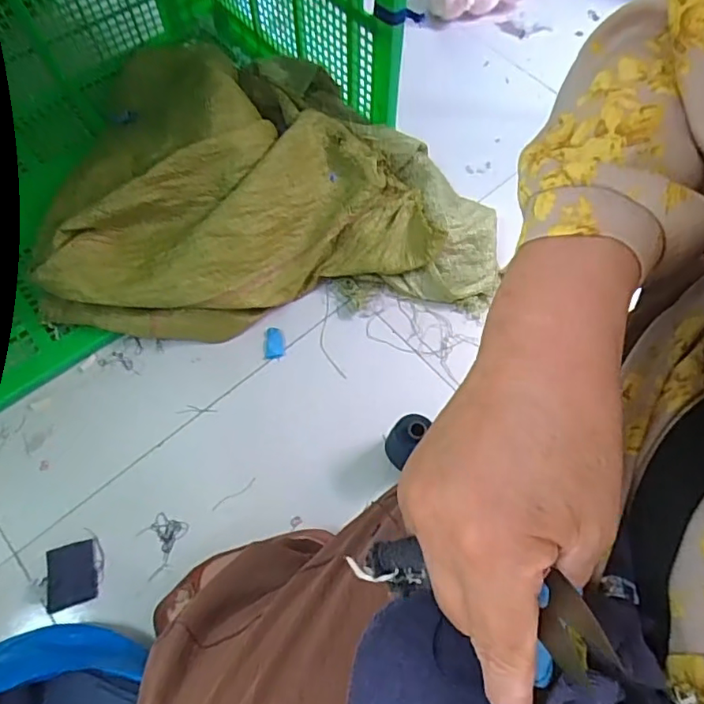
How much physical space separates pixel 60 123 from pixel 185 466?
0.717 meters

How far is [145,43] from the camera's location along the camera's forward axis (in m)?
1.123

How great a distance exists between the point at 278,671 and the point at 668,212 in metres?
0.264

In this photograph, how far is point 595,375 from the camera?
0.198 meters

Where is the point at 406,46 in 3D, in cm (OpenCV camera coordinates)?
(10.7, -59.6, 108.5)

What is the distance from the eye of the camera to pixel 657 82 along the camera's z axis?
243 millimetres

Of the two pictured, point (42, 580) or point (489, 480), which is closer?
point (489, 480)

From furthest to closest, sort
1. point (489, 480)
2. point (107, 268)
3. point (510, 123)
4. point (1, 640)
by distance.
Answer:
point (510, 123)
point (107, 268)
point (1, 640)
point (489, 480)

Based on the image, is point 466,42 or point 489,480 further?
point 466,42

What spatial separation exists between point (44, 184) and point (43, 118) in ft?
0.437

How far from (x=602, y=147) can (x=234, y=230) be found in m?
0.651

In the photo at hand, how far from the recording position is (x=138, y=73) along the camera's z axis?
1101 millimetres

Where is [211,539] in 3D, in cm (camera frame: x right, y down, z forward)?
(-19.0, 25.3, 74.8)

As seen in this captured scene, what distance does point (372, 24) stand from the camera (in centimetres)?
81.5

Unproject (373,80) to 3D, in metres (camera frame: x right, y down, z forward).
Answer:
(0.035, -0.438, 0.896)

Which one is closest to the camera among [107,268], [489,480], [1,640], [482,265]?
[489,480]

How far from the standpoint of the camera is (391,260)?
882mm

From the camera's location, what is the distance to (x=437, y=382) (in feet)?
2.751

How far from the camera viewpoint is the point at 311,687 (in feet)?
0.822

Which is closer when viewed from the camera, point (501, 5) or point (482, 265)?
point (482, 265)

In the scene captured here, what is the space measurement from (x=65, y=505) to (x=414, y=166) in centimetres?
74.8

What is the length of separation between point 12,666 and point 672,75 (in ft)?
2.596

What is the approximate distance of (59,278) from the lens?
79.5cm
